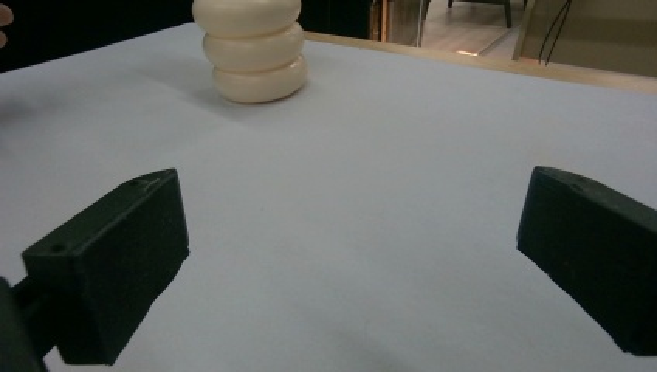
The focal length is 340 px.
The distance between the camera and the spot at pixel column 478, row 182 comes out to 224 mm.
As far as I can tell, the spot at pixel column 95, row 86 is 425 mm from the camera.
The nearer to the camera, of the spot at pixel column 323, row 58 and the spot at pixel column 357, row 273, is the spot at pixel column 357, row 273.
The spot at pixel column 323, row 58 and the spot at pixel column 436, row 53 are 166 mm apart.
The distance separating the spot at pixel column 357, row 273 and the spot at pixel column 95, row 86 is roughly 434 mm.
